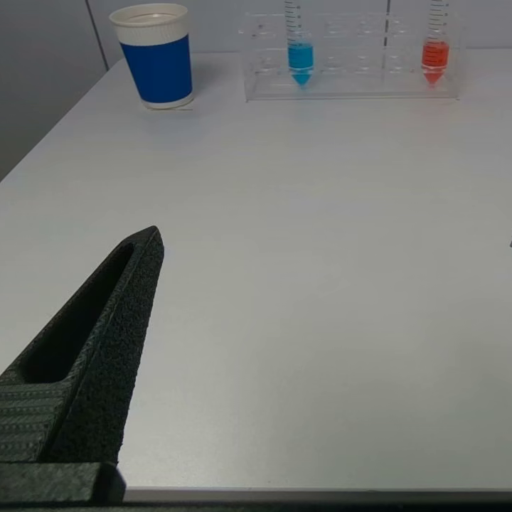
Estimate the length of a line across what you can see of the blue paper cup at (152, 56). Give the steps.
Actual span ≈ 6.5 cm
Edges: (126, 58), (189, 54)
Apparent span = √((189 - 126)² + (58 - 54)²) = 63 px
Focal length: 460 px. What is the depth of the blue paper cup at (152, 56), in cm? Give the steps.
Depth = focal length × actual span / apparent span = 460 × 6.5 / 63 = 47.5 cm
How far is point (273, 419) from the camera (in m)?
0.230
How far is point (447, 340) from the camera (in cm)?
26.3
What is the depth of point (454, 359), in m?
0.254
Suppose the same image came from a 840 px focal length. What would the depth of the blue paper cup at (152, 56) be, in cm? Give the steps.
Depth = focal length × actual span / apparent span = 840 × 6.5 / 63 = 86.7 cm
